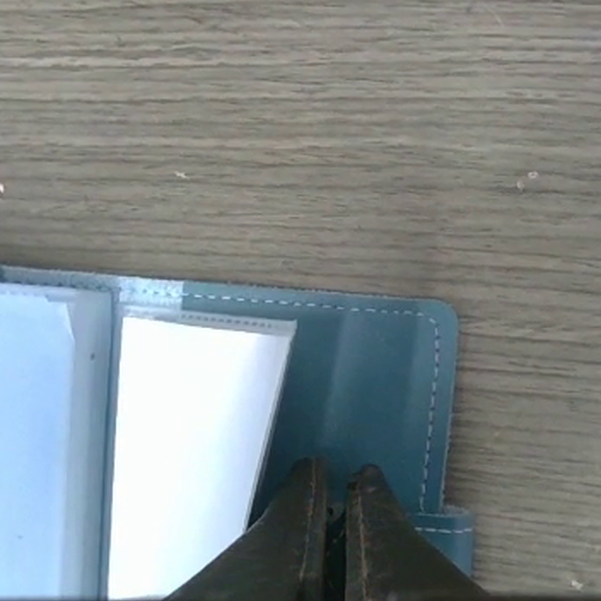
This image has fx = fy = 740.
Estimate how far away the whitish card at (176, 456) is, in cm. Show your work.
True size ≈ 2.8 cm
Endpoints: (113, 451), (265, 463)
Size in the image = √((265 − 113)² + (463 − 451)²) = 152 px
Depth = focal length × true size ÷ size in the image = 740 × 2.8 ÷ 152 = 13.6 cm
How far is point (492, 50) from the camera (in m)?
0.144
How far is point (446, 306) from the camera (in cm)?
15.0
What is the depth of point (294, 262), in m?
0.155
